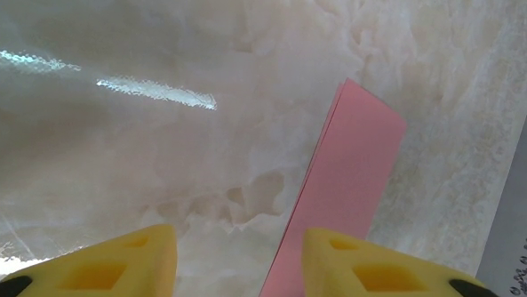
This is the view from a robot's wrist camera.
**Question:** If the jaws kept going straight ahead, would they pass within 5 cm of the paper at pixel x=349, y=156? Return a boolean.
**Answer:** False

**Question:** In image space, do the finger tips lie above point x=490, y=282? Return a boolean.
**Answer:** True.

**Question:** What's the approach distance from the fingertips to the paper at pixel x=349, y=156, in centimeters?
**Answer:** Measured along the approach axis, the fingertips are short of the paper at pixel x=349, y=156 by 12.7 cm.

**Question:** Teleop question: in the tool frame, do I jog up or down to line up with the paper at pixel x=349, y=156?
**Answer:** For pointing at the paper at pixel x=349, y=156, the required vertical shift in gripper coordinates is down.

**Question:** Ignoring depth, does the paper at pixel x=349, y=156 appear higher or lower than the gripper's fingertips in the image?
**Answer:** The paper at pixel x=349, y=156 is higher in the image.

